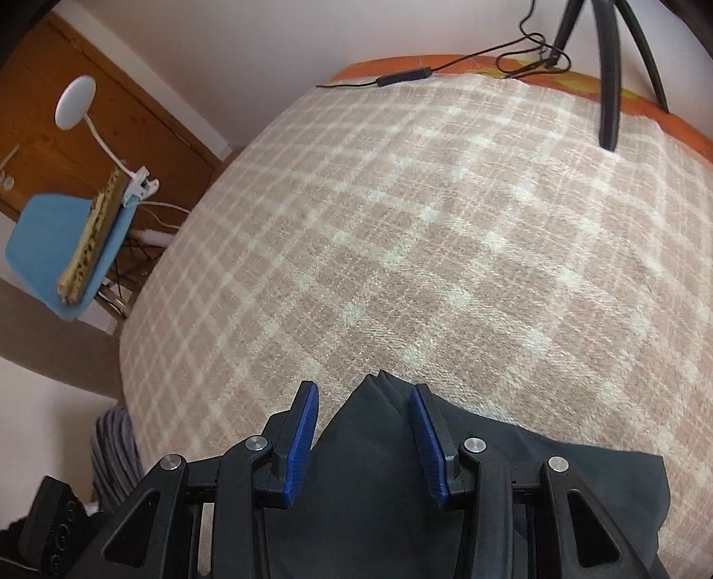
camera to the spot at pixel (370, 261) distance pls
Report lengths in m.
~0.181 meters
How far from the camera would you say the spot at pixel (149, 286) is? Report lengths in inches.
~13.1 inches
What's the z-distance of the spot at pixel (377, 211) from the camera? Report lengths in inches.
~7.8 inches
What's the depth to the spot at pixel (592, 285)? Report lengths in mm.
~116 millimeters
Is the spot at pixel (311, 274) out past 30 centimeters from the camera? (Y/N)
N
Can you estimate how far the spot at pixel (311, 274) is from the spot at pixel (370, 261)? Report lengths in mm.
~43 millimeters
